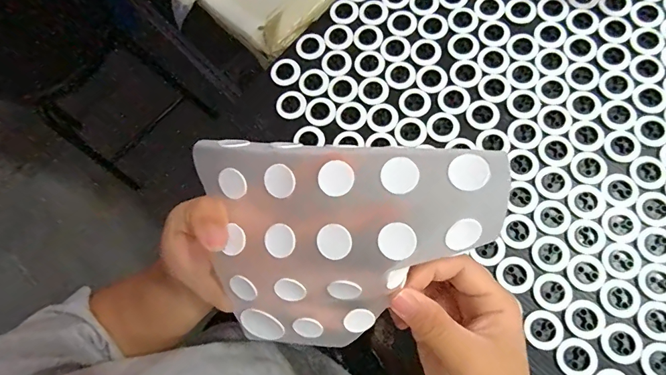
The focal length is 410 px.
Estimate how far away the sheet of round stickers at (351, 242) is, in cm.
21.6
